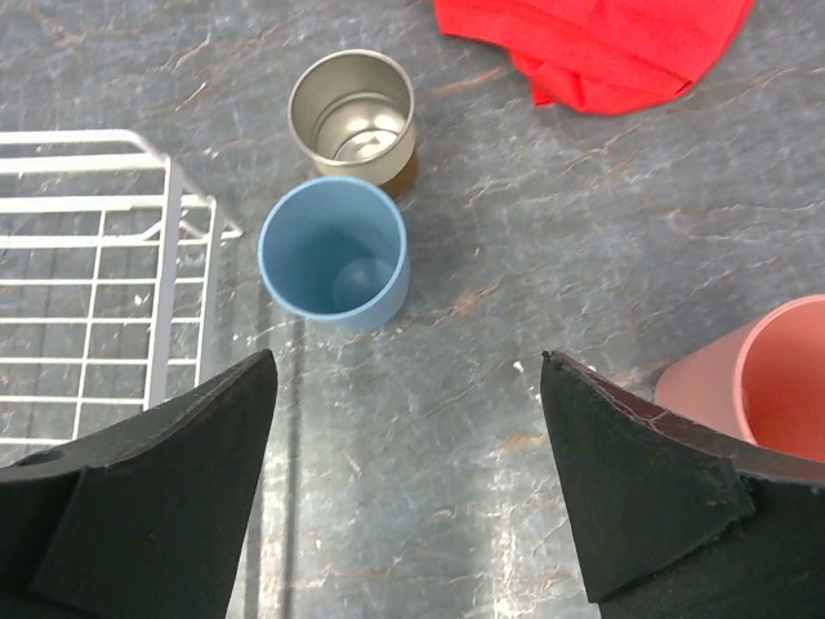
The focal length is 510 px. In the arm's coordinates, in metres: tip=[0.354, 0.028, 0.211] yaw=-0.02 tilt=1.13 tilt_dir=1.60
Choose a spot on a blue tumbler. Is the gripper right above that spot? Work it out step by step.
Blue tumbler: pixel (333, 257)
Where the gripper would land: (438, 405)
Error right in the picture ≈ -0.068 m
Error up in the picture ≈ 0.098 m
Picture right, in the arm's axes = (cos(yaw), sin(yaw)) = (cos(-0.02), sin(-0.02)) = (1.000, -0.020)
Picture up, in the arm's axes = (-sin(yaw), cos(yaw)) = (0.020, 1.000)
Move = error right · picture right + error up · picture up = -0.068 · (1.000, -0.020) + 0.098 · (0.020, 1.000) = (-0.066, 0.099) m
Goal = tip + move = (0.354, 0.028) + (-0.066, 0.099) = (0.288, 0.127) m
Length of the move = √((-0.066)² + 0.099²) = 0.119 m
Lined up (within 0.02 m)? 0.119 ≥ 0.02, so no
